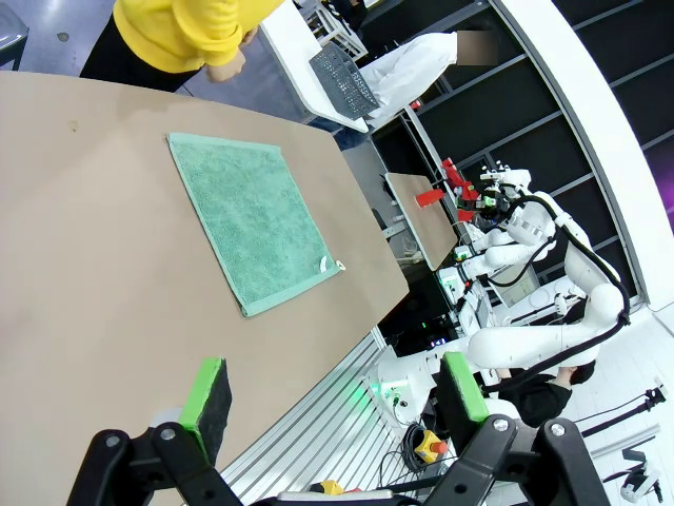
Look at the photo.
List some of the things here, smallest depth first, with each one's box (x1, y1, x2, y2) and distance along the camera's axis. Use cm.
1. brown table: [0, 73, 408, 506]; 39.2 cm
2. green towel: [168, 133, 339, 316]; 68.8 cm
3. white table: [261, 0, 369, 133]; 137.4 cm
4. gray plastic basket: [310, 42, 379, 119]; 142.7 cm
5. brown table: [385, 173, 458, 271]; 237.2 cm

